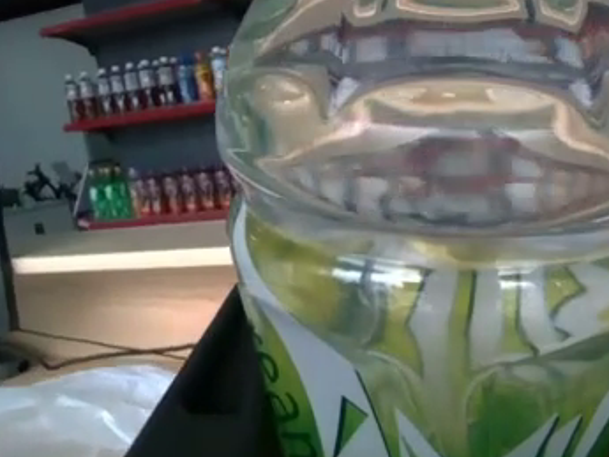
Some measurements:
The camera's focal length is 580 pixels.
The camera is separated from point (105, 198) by 216 centimetres.
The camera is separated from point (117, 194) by 216 centimetres.
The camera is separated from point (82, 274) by 86 centimetres.
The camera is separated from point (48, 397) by 40 centimetres.
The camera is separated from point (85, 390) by 41 centimetres.
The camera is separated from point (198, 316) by 78 centimetres.
